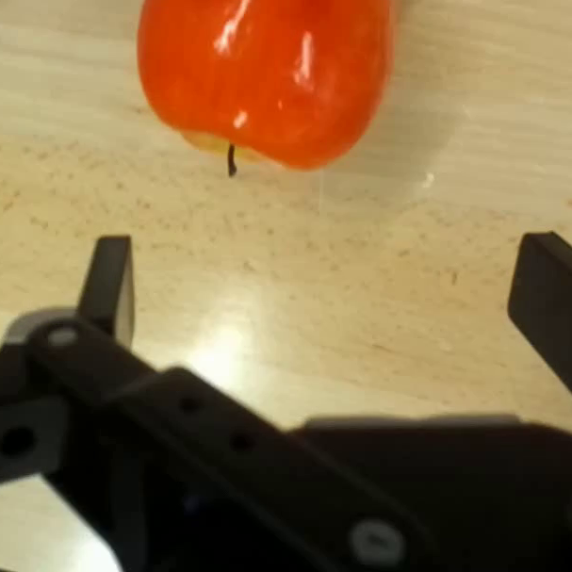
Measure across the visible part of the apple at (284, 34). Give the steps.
Real size: about 7.3 cm
Edges: (137, 34), (393, 34)
Apparent size = 393 - 137 = 256 px
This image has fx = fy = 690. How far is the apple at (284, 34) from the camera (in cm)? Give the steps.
Distance from the camera = focal length * real size / apparent size = 690 * 7.3 / 256 = 19.7 cm
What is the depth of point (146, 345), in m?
0.312
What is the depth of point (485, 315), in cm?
27.0
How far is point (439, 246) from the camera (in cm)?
26.5
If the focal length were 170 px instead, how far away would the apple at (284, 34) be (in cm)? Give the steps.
Distance from the camera = focal length * real size / apparent size = 170 * 7.3 / 256 = 4.8 cm
